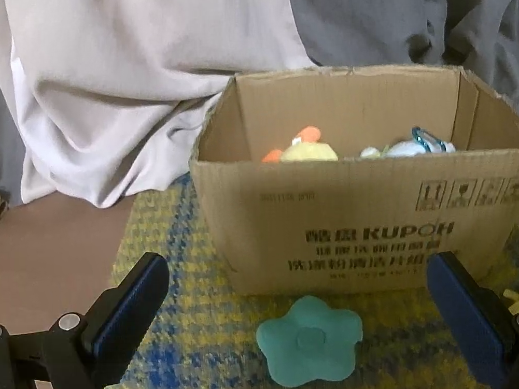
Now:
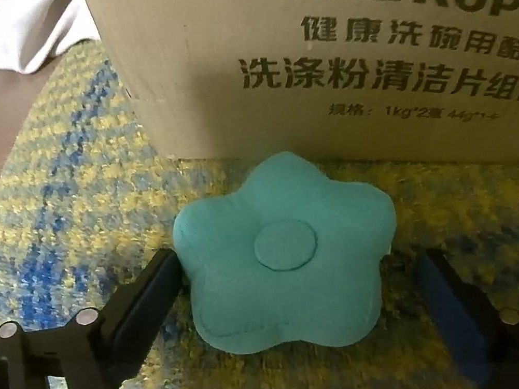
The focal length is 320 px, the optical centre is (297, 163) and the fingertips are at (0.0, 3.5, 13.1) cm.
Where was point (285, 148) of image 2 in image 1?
[308, 291]
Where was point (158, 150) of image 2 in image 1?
[236, 290]
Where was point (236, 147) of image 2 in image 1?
[281, 290]
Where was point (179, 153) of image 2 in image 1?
[249, 292]
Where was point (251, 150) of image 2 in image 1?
[289, 291]
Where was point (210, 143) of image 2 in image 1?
[268, 289]
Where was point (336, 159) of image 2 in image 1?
[334, 294]
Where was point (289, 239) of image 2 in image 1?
[313, 336]
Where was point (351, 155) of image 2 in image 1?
[342, 292]
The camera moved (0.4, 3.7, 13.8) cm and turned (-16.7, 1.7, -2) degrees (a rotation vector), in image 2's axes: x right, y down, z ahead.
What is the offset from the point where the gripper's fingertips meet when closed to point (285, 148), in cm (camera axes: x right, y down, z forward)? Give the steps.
Same point in image 1: (308, 291)
Lens distortion: too large to triangulate
Depth by eye ~ 14.0 cm
Right of the camera = (x - centre x) * depth / focal length = (285 - 297) * 14.0 / 320 = -0.5 cm
Down from the camera = (y - centre y) * depth / focal length = (148 - 163) * 14.0 / 320 = -0.7 cm
Offset = (right, down, depth) - fingertips = (-0.5, -0.7, 14.0) - (0.0, 3.5, 13.1) = (-0.5, -4.2, 0.9) cm
Between the fingers? no
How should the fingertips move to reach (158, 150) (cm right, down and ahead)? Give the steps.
Same point in image 1: (236, 290)
Lens distortion: small
With the camera's turn undone = (236, 290) rotated by (16.7, -1.7, 2) degrees = (228, 189)
Parallax in x = 228 - 158 = 70 px
Pixels from centre = 228 - 297 = -69 px
Depth = (focal length * move right - pixels from centre * move ahead) / parallax = (320 * 0.4 - (-69) * 13.8) / 70 = (128 - (-952.2)) / 70 = 1080.2 / 70 = 15.4 cm
Right of the camera ~ -7.1 cm
Down from the camera ~ -0.7 cm
Offset = (right, down, depth) - fingertips = (-7.1, -0.7, 15.4) - (0.0, 3.5, 13.1) = (-7.1, -4.2, 2.3) cm
Between the fingers? no
